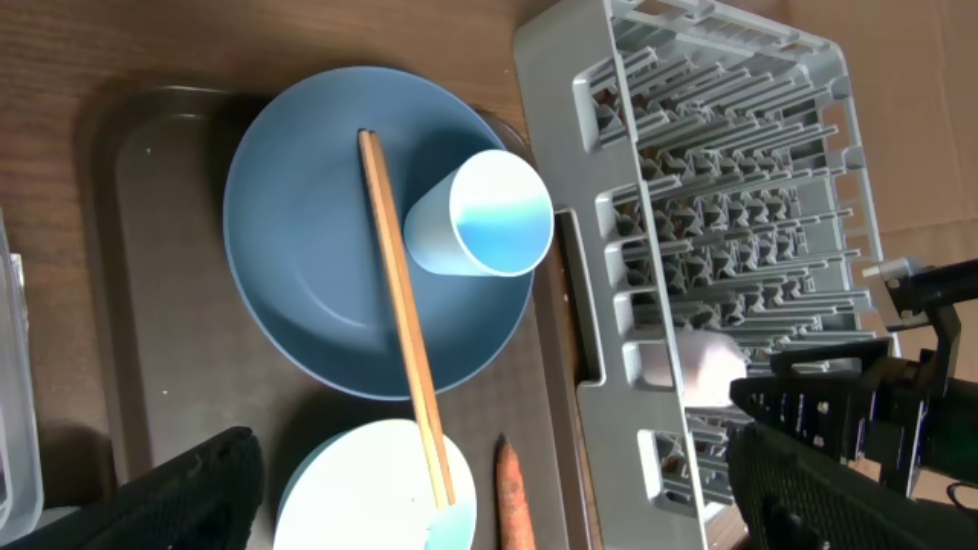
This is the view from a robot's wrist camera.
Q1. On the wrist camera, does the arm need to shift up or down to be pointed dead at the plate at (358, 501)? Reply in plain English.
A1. Looks like down.

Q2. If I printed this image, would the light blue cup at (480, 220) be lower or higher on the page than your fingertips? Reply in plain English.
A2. In the image, the light blue cup at (480, 220) appears higher than the fingertips.

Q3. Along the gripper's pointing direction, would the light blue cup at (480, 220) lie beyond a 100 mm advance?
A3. yes

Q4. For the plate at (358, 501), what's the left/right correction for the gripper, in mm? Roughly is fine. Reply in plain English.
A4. 82 mm left, more or less.

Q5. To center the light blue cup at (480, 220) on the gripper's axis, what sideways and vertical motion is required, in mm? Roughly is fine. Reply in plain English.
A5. It's 8 mm left and 46 mm down in the gripper's frame.

